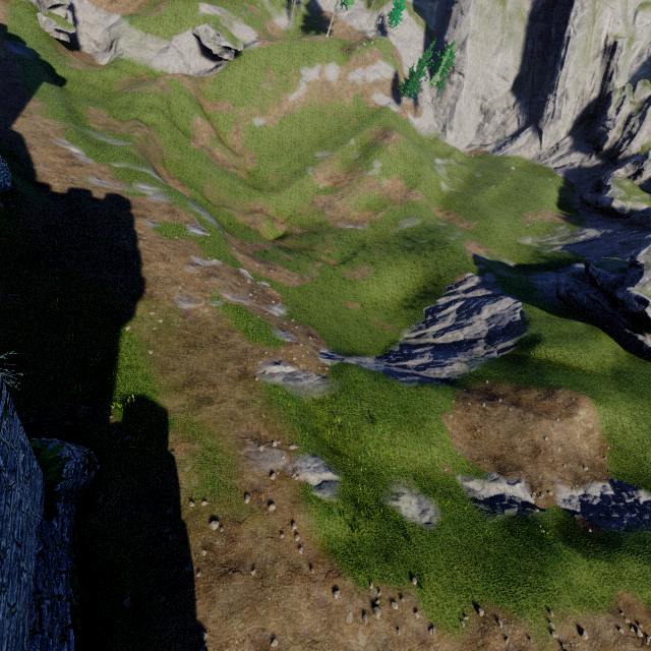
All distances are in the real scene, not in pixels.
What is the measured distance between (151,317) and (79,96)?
3954 centimetres

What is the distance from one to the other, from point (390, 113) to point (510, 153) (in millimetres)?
25100

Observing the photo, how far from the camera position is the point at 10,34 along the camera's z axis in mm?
39188

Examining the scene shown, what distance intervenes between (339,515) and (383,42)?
81542 mm

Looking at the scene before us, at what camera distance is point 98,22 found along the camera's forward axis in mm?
48562

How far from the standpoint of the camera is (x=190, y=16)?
167 feet

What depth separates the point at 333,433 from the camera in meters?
19.0

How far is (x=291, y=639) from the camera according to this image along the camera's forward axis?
1079 centimetres

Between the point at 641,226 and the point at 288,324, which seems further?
the point at 641,226

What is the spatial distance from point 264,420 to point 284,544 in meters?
5.83

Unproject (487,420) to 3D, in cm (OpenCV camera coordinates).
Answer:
(1095, 642, 2197)

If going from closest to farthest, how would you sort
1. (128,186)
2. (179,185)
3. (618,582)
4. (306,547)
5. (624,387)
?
(306,547) < (618,582) < (624,387) < (128,186) < (179,185)

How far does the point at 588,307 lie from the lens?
30.6 meters

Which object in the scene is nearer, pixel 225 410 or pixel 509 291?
pixel 225 410

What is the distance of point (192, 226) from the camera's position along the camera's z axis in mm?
29031

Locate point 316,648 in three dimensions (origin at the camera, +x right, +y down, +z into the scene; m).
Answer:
(-0.29, 10.78, 10.87)

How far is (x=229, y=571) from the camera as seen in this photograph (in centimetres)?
1151

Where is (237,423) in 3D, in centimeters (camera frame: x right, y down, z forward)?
(-443, 494, 1639)

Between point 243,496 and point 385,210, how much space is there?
1825 inches

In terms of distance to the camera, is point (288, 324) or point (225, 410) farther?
point (288, 324)

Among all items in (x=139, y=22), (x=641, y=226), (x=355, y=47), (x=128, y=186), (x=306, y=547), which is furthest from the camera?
(x=355, y=47)

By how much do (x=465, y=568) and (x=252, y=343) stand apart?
1623cm

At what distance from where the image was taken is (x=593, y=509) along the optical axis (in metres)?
17.9
